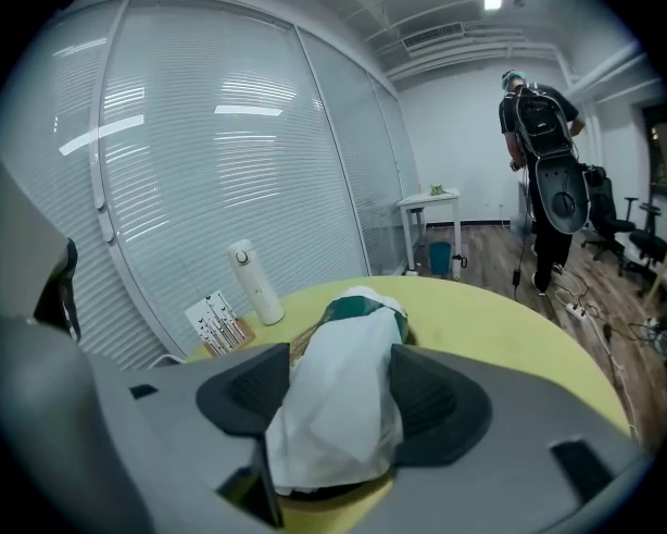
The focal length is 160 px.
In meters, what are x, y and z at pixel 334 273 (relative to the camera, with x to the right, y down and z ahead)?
(0.003, 0.035, 0.865)

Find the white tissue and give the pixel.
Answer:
[340,412]

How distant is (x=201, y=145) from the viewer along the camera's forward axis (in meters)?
0.378

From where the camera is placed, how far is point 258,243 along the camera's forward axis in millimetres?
562

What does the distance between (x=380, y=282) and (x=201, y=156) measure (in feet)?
2.192

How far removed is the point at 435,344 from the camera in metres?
0.188

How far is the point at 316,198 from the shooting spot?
761 mm

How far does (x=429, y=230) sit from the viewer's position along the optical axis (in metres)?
2.341

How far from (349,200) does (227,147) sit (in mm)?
676

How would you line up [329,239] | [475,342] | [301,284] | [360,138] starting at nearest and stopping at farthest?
[475,342] → [301,284] → [329,239] → [360,138]

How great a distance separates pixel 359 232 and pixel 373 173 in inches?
21.46

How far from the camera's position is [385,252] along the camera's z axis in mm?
1295

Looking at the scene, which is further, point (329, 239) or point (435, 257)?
point (435, 257)

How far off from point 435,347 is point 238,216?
24.62 inches

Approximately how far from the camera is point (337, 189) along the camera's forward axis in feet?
2.833

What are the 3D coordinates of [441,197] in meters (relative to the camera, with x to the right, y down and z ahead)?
(0.884, -0.570, 1.136)

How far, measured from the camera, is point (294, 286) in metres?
0.685

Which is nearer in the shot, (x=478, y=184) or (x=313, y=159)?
(x=313, y=159)
